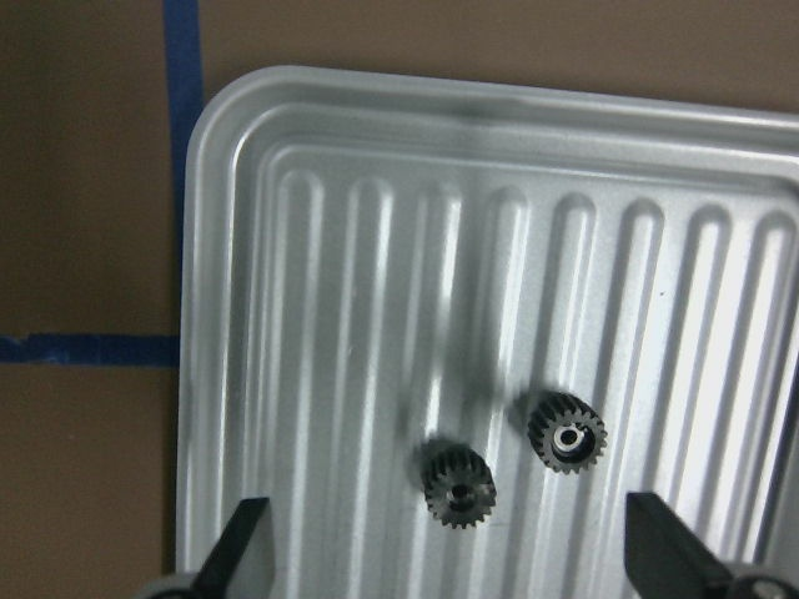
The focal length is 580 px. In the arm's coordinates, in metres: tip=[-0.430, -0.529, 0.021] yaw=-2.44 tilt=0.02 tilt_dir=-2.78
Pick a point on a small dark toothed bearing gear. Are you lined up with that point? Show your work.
Small dark toothed bearing gear: pixel (567, 433)
Going straight down, the gripper lands at: (441, 489)
Error right in the picture ≈ 0.039 m
Error up in the picture ≈ 0.014 m
Picture right, in the arm's axes = (cos(yaw), sin(yaw)) = (cos(-2.44), sin(-2.44)) = (-0.764, -0.645)
Picture up, in the arm's axes = (-sin(yaw), cos(yaw)) = (0.645, -0.764)
Move = error right * picture right + error up * picture up = 0.039 * (-0.764, -0.645) + 0.014 * (0.645, -0.764) = (-0.021, -0.036) m
New position = tip + move = (-0.430, -0.529) + (-0.021, -0.036) = (-0.451, -0.565) m
Length of the move = sqrt((-0.021)^2 + (-0.036)^2) = 0.042 m
Lined up (within 0.02 m)? 0.042 >= 0.02, so no
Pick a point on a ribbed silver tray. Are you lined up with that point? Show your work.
Ribbed silver tray: pixel (417, 252)
Going straight down, the gripper lands at: (441, 489)
Error right in the picture ≈ -0.005 m
Error up in the picture ≈ 0.070 m
Picture right, in the arm's axes = (cos(yaw), sin(yaw)) = (cos(-2.44), sin(-2.44)) = (-0.764, -0.645)
Picture up, in the arm's axes = (-sin(yaw), cos(yaw)) = (0.645, -0.764)
Move = error right * picture right + error up * picture up = -0.005 * (-0.764, -0.645) + 0.070 * (0.645, -0.764) = (0.049, -0.050) m
New position = tip + move = (-0.430, -0.529) + (0.049, -0.050) = (-0.381, -0.579) m
Length of the move = sqrt(0.049^2 + (-0.050)^2) = 0.070 m
Lined up (within 0.02 m)? 0.070 >= 0.02, so no
